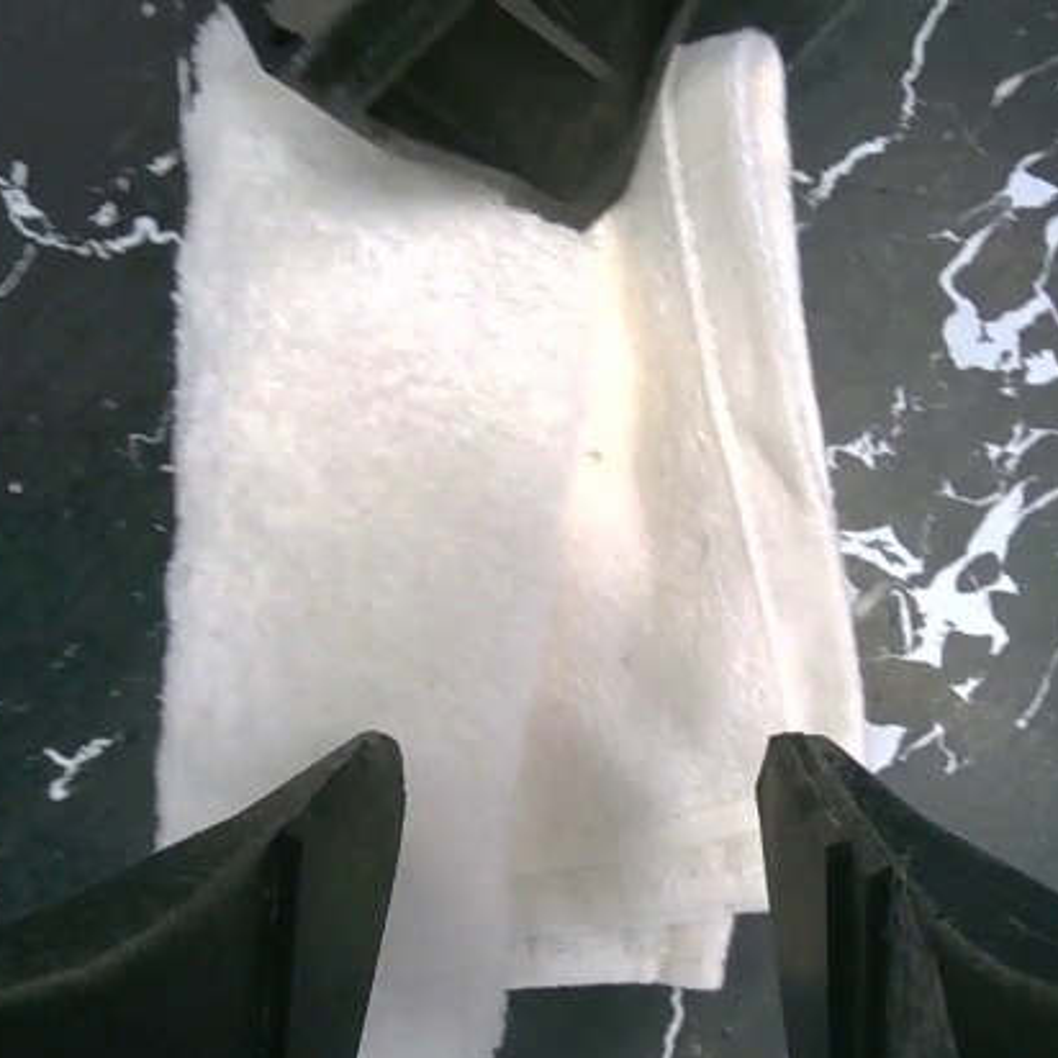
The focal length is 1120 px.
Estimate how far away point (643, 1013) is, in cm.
22.3
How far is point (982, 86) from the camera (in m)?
0.212
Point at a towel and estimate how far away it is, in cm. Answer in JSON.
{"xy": [507, 566], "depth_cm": 20.6}
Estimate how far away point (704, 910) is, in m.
0.219
